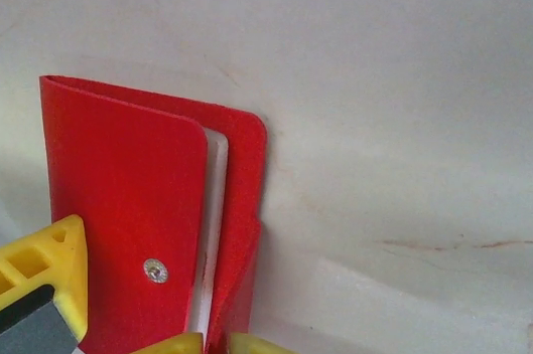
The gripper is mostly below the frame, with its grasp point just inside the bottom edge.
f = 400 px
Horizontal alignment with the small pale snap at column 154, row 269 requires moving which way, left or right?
It's left for the small pale snap at column 154, row 269.

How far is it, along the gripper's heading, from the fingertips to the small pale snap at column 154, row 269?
About 1.5 inches along the axis.

